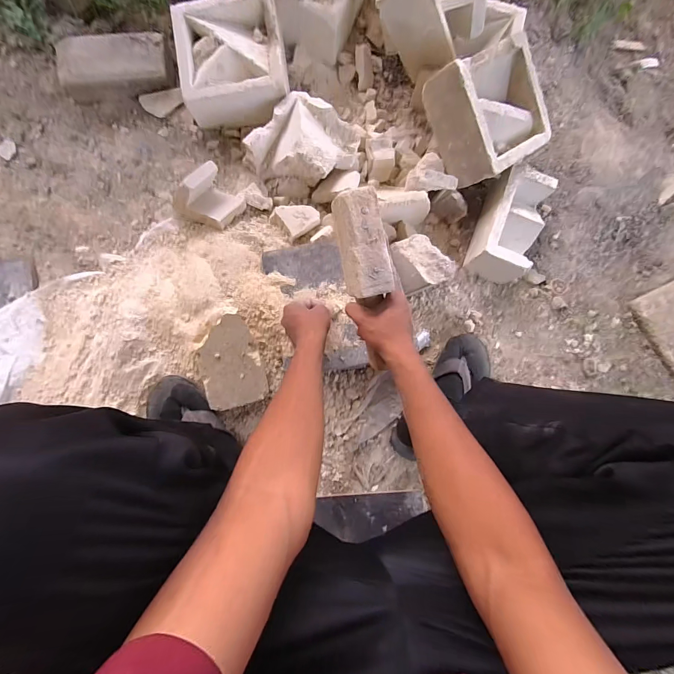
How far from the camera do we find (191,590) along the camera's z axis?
0.21 m

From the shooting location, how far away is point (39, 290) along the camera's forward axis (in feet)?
2.18

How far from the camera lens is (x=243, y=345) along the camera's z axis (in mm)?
567

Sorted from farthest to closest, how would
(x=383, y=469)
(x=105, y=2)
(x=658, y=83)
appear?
1. (x=658, y=83)
2. (x=105, y=2)
3. (x=383, y=469)

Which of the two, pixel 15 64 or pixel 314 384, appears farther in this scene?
pixel 15 64

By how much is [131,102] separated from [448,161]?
68.1cm

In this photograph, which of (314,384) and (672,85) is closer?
(314,384)

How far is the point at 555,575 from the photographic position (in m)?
0.27

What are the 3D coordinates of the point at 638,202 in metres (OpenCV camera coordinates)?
(0.696, -0.310, 0.785)

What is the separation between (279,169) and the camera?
27.79 inches

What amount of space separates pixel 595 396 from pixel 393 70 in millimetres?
822

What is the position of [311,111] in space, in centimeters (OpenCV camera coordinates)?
(-5.0, -44.5, 67.3)

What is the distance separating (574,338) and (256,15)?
3.005 ft

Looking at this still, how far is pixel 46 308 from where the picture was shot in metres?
0.66

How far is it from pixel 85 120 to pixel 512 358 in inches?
41.03

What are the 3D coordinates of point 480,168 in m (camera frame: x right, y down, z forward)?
(0.267, -0.313, 0.632)

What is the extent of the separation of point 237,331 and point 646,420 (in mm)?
526

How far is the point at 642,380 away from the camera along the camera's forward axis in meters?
0.69

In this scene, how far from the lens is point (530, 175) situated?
2.196ft

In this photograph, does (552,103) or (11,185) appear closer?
(11,185)

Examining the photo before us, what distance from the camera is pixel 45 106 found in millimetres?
735

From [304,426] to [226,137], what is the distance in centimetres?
68.4

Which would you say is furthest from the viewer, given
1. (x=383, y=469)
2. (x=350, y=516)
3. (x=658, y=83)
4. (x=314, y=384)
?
(x=658, y=83)
